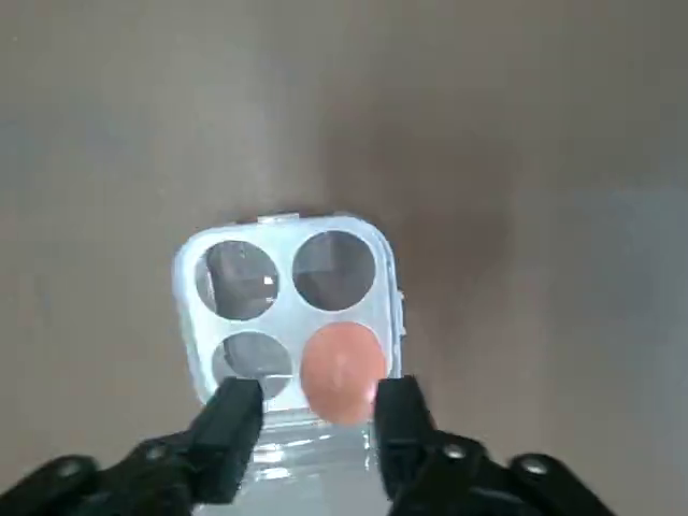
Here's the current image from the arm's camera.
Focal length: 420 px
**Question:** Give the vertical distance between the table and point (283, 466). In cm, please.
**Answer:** 3.4

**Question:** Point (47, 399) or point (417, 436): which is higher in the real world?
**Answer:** point (417, 436)

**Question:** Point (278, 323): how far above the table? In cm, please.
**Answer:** 2.8

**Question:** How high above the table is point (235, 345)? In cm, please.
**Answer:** 1.9

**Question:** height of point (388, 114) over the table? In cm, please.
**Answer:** 0.0

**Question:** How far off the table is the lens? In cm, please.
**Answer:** 22.1

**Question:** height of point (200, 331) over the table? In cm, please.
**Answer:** 2.9

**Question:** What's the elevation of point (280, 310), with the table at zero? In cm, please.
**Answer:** 2.8

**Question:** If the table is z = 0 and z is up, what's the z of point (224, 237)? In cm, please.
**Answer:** 3.2

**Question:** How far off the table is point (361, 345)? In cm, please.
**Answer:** 4.3

